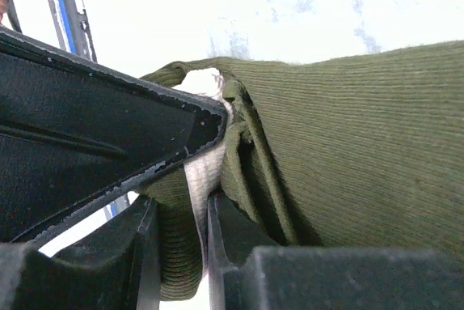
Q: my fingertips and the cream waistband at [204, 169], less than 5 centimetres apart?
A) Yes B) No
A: A
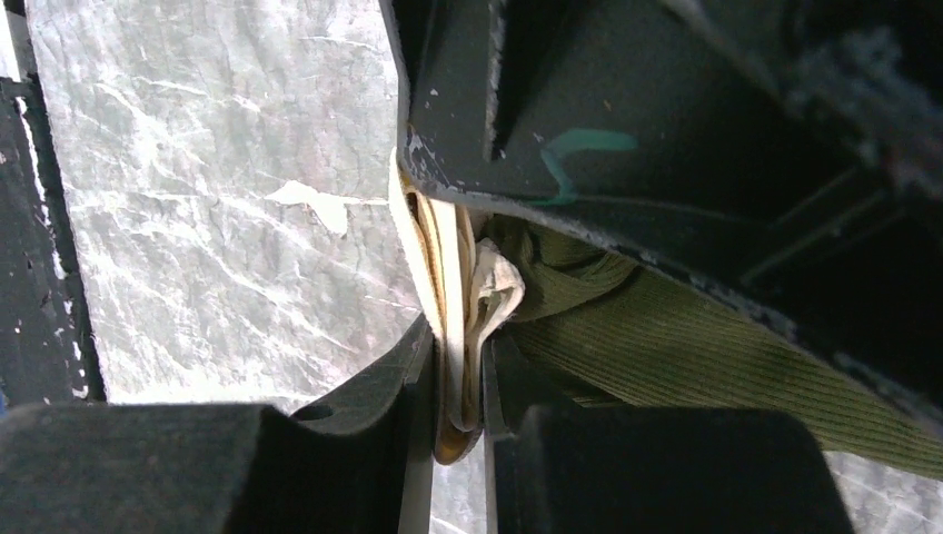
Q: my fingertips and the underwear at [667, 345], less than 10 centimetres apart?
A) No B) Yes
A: B
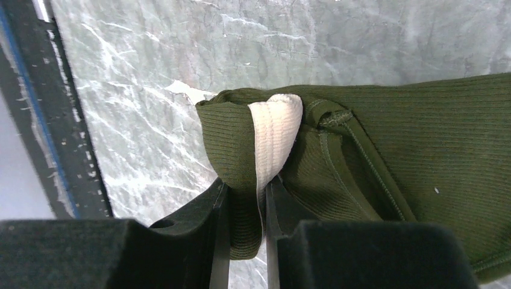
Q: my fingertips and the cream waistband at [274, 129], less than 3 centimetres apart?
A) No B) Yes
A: A
